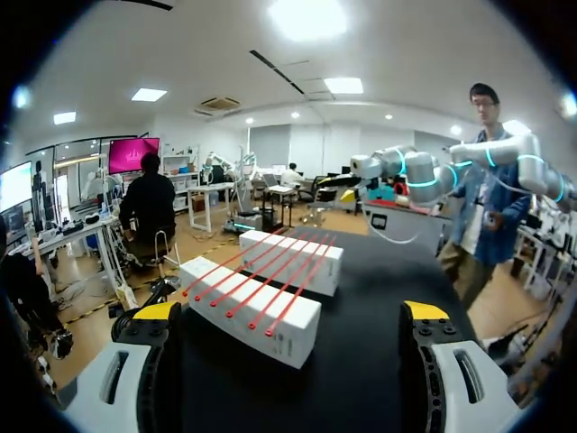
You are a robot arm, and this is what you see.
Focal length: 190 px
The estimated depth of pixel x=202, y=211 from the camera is 4.457 m.
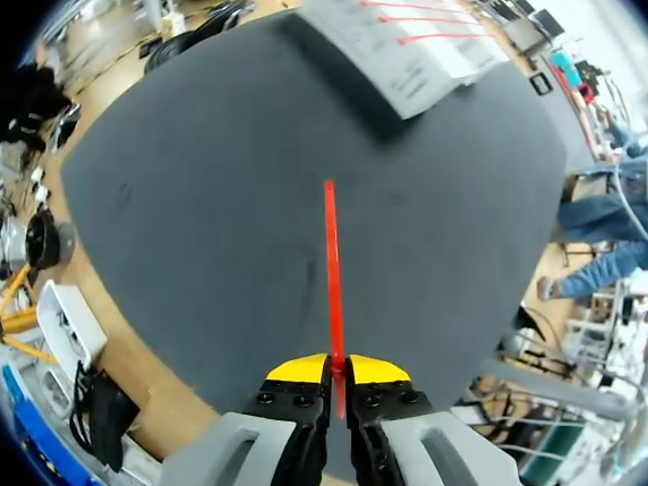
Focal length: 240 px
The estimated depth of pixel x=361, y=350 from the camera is 0.253 m.
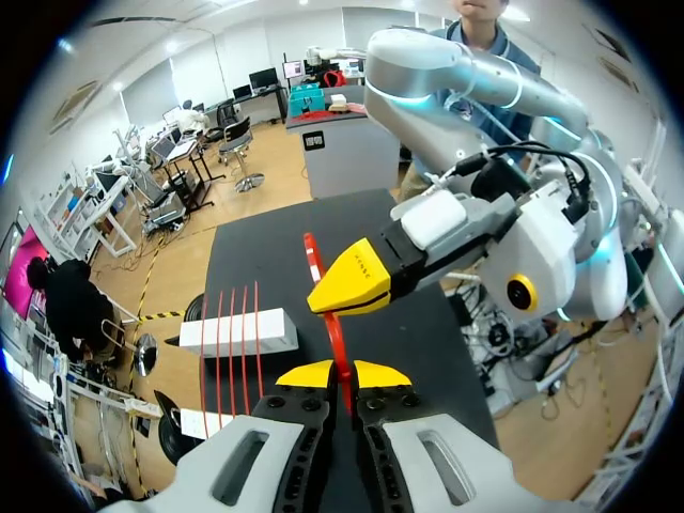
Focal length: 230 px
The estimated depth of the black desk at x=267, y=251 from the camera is 0.692 m.
